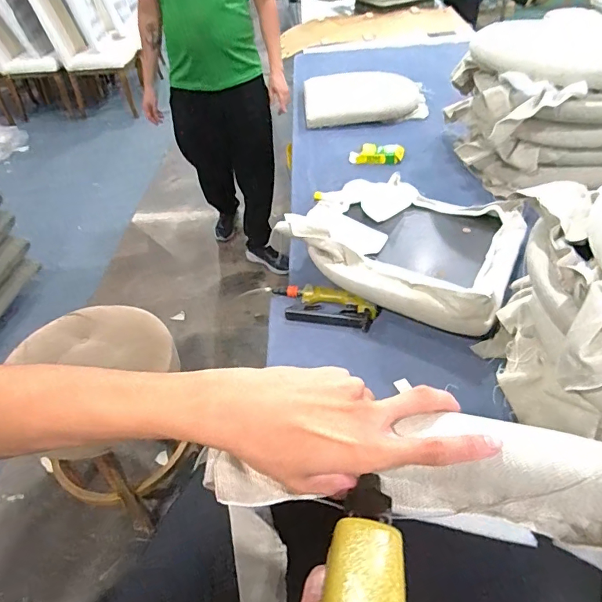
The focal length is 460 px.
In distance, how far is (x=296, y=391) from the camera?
0.30 m

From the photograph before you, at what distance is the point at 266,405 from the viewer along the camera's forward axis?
28.4cm

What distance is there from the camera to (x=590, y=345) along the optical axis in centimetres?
56.0

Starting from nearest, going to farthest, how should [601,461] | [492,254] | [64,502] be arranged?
[601,461], [492,254], [64,502]

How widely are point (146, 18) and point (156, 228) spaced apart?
1212mm

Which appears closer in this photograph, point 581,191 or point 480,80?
point 581,191

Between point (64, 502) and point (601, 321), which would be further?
point (64, 502)

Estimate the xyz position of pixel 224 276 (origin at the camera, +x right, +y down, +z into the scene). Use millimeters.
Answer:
(-395, -125, 2358)

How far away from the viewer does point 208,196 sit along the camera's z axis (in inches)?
99.75

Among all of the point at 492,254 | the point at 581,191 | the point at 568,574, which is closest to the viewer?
the point at 568,574

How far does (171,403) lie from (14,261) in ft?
7.82

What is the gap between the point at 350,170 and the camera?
1.52 metres

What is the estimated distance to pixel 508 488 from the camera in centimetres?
30.1

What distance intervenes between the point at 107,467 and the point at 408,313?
33.69 inches

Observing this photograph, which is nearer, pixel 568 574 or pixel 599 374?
pixel 568 574

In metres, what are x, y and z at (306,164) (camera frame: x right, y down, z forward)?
(0.019, -0.460, 1.532)

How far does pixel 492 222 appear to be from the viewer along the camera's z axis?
1125mm

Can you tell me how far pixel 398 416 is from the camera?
1.021 ft

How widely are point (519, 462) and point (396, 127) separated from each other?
160.1 cm

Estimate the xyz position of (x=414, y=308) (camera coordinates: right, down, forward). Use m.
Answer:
(0.223, 0.015, 0.896)

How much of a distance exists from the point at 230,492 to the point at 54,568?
143.1 centimetres

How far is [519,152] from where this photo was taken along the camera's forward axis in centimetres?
126.2

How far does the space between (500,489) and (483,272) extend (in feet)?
2.40
